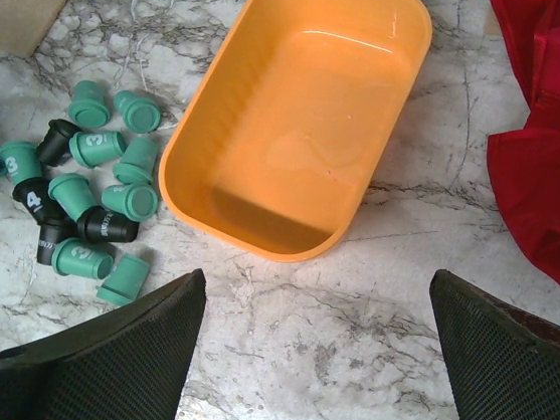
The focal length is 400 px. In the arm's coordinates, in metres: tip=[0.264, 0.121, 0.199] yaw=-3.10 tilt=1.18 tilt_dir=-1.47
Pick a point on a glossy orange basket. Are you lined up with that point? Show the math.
Glossy orange basket: pixel (275, 148)
Where the gripper would land if it went straight down: (354, 324)
Gap right in the image ~ -0.067 m
Gap up in the image ~ 0.162 m
Image right, in the arm's axes = (cos(yaw), sin(yaw)) = (cos(-3.10), sin(-3.10)) = (-0.999, -0.042)
Image up, in the arm's axes = (-sin(yaw), cos(yaw)) = (0.042, -0.999)
Move = gap right * image right + gap up * image up = -0.067 * (-0.999, -0.042) + 0.162 * (0.042, -0.999) = (0.074, -0.159) m
Goal = tip + move = (0.264, 0.121) + (0.074, -0.159) = (0.338, -0.038) m
Length of the move = sqrt(0.074**2 + (-0.159)**2) = 0.175 m
Lined up (within 0.02 m)? 0.175 >= 0.02, so no
